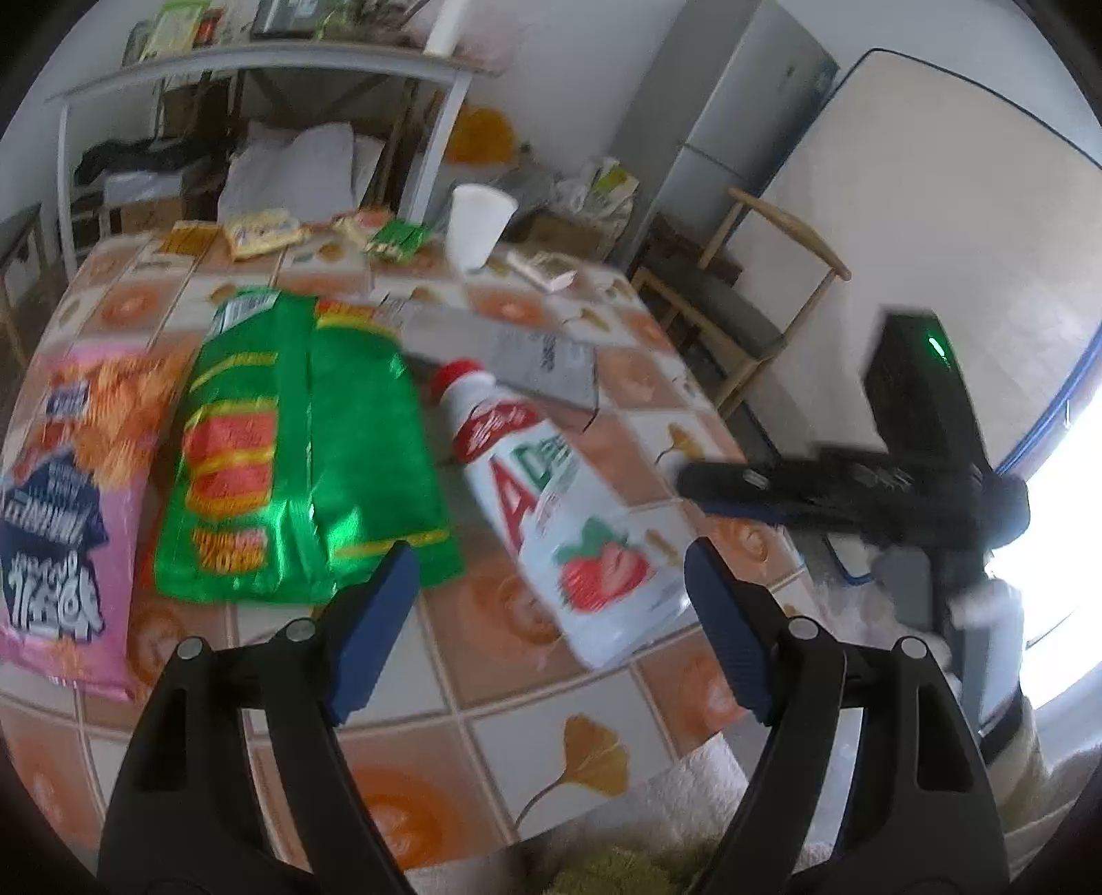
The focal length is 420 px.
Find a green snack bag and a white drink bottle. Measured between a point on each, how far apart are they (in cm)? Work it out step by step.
Green snack bag: at (304, 448), depth ≈ 17.6 cm
White drink bottle: at (552, 510), depth ≈ 19.5 cm
Gap across the image ≈ 12.1 cm
Depth gap = 19.5 - 17.6 = 1.9 cm
Total distance = √(gap across the image² + depth gap²) = √(12.1² + 1.9²) = 12.2 cm
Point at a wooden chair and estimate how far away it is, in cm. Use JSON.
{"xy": [726, 308], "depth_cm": 99.8}
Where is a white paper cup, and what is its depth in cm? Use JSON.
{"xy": [479, 224], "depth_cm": 41.7}
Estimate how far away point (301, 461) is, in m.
0.173
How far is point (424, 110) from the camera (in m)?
1.225
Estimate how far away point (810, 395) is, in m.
1.307
